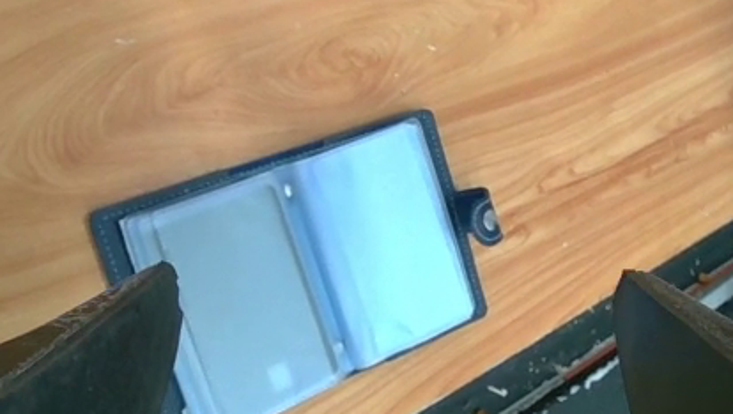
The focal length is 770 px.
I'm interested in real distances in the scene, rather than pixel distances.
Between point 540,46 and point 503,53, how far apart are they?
0.085 ft

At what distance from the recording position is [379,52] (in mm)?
356

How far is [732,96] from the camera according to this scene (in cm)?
48.2

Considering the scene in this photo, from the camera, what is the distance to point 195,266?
0.300 metres

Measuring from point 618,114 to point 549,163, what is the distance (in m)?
0.061

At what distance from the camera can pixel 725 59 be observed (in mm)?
479

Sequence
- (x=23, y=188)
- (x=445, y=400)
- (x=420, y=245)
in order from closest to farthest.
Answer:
(x=23, y=188)
(x=420, y=245)
(x=445, y=400)

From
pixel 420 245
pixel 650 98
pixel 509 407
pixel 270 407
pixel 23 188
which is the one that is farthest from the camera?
pixel 650 98

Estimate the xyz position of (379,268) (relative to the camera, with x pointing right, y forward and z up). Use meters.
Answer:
(0.006, 0.337, -0.027)

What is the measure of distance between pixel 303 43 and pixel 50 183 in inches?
4.71

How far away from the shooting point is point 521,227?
39.5cm

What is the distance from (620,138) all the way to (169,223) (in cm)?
26.3

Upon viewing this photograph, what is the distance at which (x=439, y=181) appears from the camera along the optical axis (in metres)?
0.353

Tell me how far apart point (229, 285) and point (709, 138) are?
12.74 inches

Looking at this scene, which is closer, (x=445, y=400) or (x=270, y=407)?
(x=270, y=407)

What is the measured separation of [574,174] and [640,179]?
0.172 ft

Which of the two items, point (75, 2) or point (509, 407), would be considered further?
point (509, 407)

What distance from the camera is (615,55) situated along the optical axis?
43.0cm

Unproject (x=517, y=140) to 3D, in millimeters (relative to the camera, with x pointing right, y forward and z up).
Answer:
(79, 395, 35)

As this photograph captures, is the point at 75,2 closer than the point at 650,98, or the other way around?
the point at 75,2

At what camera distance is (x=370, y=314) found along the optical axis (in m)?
0.336

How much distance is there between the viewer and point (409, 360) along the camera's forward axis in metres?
0.361

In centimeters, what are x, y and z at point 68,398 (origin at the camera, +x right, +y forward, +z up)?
(-3.8, 10.1, -2.5)
